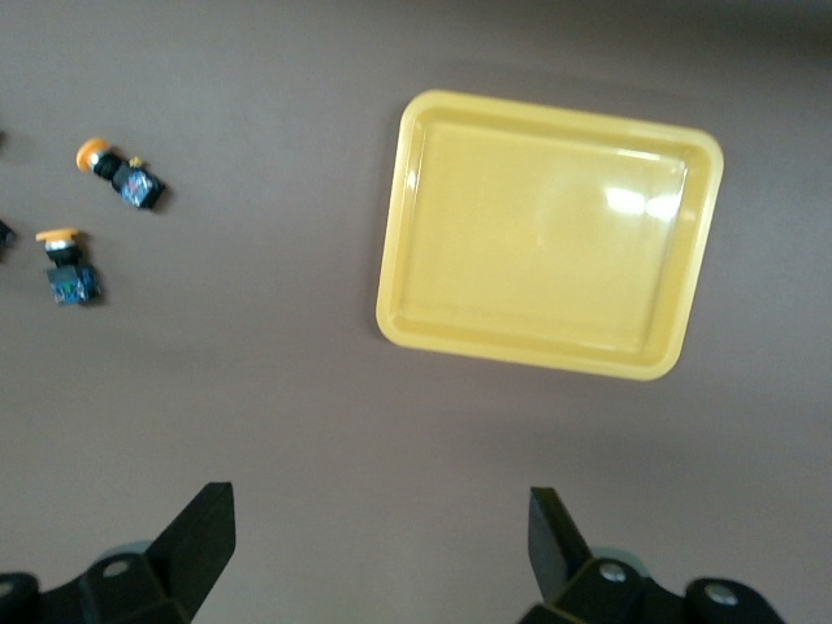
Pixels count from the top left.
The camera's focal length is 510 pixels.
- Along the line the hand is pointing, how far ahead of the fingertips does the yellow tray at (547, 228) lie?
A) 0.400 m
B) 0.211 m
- A
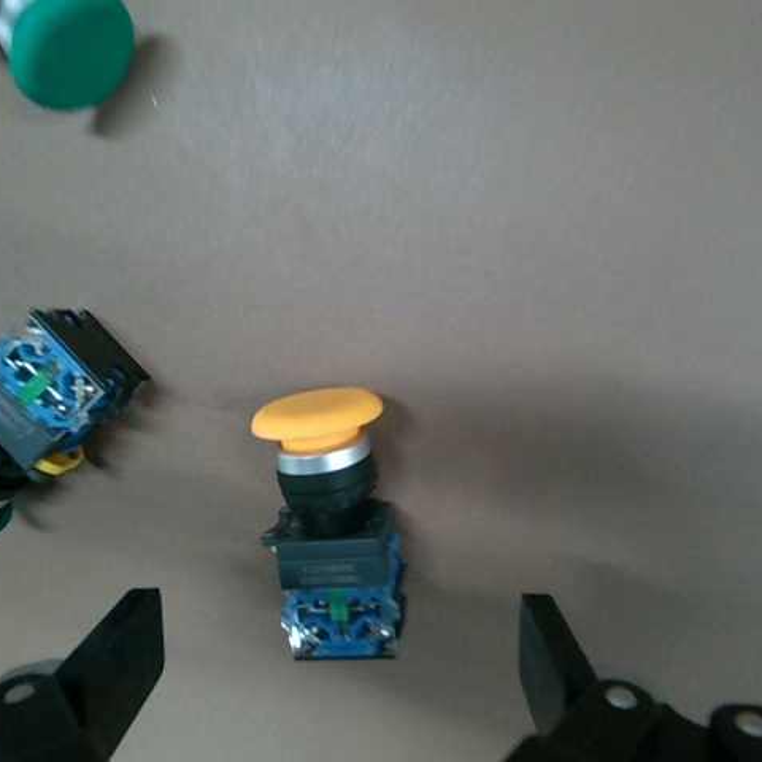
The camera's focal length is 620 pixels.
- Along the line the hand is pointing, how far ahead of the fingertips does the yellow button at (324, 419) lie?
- 0.012 m.
